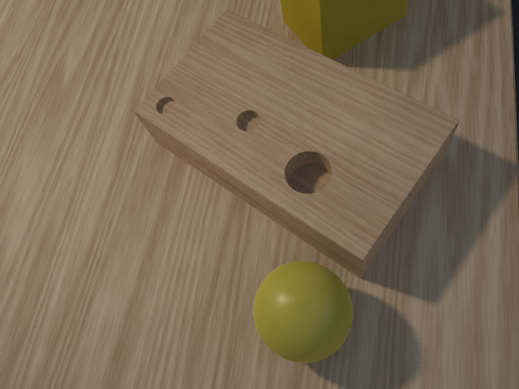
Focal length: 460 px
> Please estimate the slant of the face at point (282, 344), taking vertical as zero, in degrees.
Approximately 38 deg.
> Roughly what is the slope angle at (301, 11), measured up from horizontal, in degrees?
Approximately 90 deg.
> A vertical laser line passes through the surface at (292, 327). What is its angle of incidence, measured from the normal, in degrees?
Approximately 25 deg.
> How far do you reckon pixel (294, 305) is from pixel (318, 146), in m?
Approximately 0.11 metres.
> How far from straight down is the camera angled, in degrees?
Approximately 25 deg.
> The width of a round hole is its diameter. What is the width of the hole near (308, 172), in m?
Approximately 0.03 metres.
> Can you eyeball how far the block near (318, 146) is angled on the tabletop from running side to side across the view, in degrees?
Approximately 38 deg.
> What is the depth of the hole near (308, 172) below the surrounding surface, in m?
Approximately 0.02 metres.
